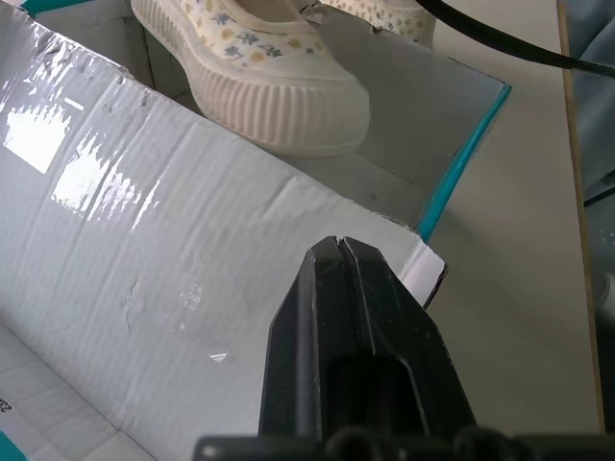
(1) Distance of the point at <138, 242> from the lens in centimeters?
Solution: approximately 13.3 cm
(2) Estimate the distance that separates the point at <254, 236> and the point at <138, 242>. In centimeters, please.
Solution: approximately 4.2 cm
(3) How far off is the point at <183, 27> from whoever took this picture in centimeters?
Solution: approximately 15.0 cm
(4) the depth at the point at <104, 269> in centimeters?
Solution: approximately 13.9 cm
